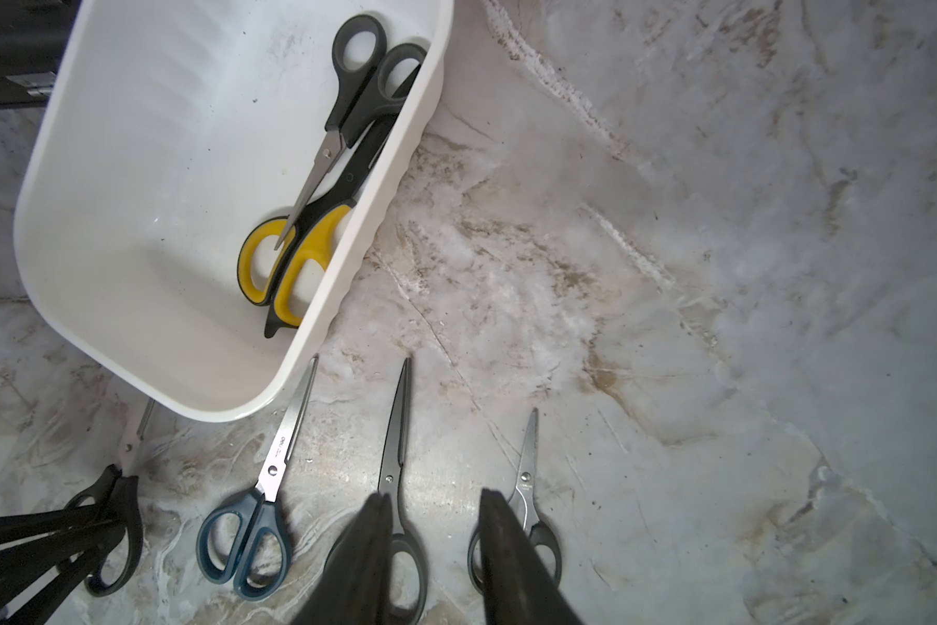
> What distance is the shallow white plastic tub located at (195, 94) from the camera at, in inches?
9 inches
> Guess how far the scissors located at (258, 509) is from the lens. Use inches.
10 inches
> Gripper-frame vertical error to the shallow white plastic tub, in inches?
Up: 4 inches
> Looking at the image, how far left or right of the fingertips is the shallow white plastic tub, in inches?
Left: 6 inches
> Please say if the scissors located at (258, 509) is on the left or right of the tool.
Left
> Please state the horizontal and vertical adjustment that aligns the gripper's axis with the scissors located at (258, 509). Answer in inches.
Left: 5 inches, down: 5 inches
